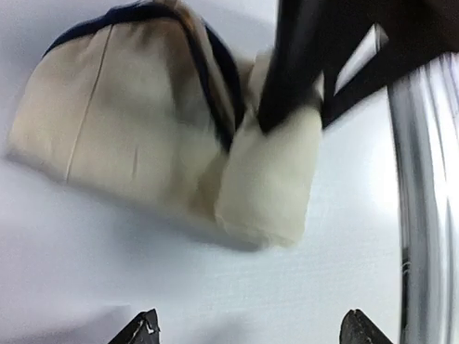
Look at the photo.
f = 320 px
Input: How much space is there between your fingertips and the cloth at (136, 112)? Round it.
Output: approx. 9 cm
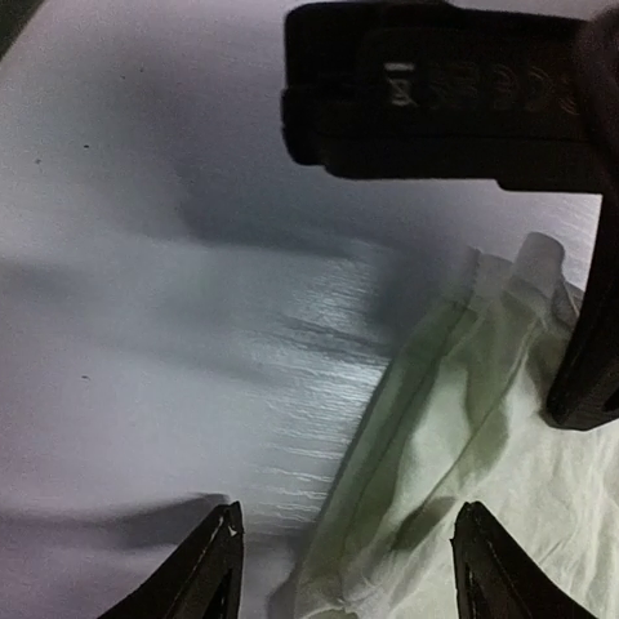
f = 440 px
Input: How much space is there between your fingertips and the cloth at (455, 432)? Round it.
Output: approx. 4 cm
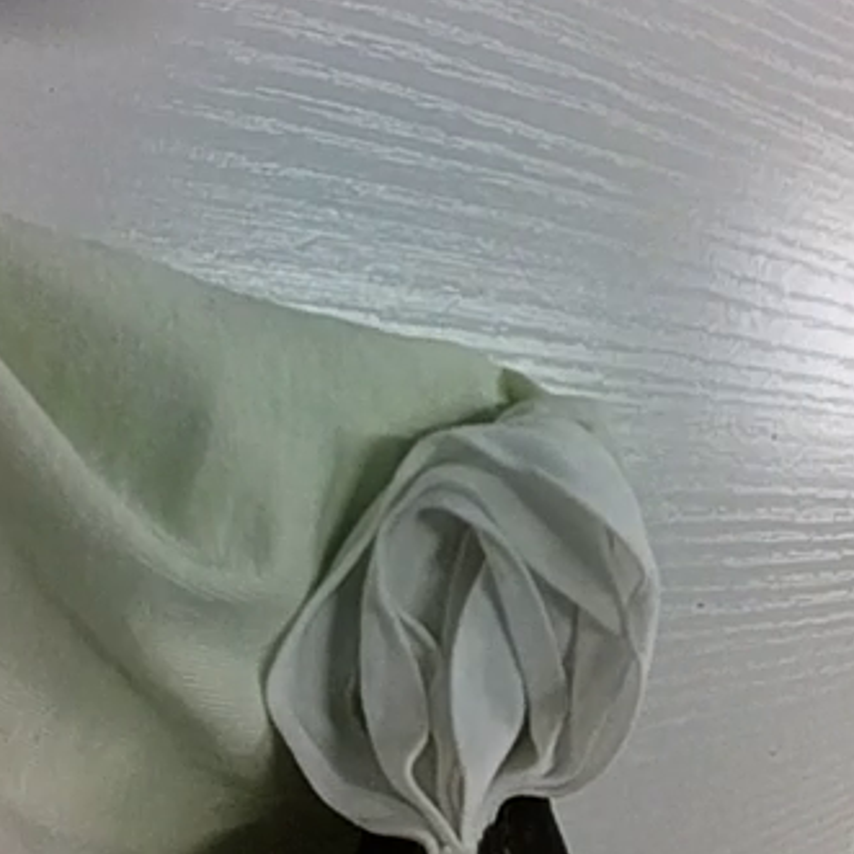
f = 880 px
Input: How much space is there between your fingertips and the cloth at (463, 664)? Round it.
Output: approx. 2 cm
